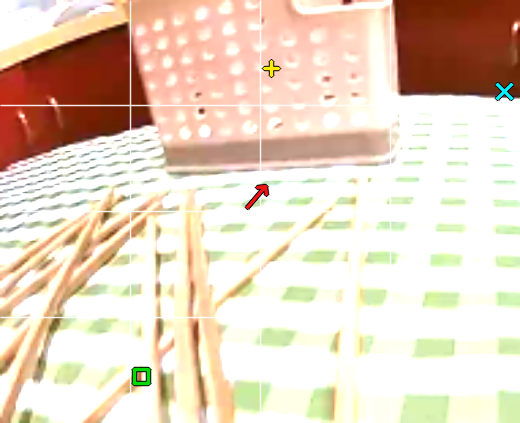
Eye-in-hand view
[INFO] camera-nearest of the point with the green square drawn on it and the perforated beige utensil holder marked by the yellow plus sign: The point with the green square drawn on it
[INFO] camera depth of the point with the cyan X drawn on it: 60.9 cm
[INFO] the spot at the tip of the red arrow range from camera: 31.0 cm
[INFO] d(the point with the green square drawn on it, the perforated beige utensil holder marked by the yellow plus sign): 20.9 cm
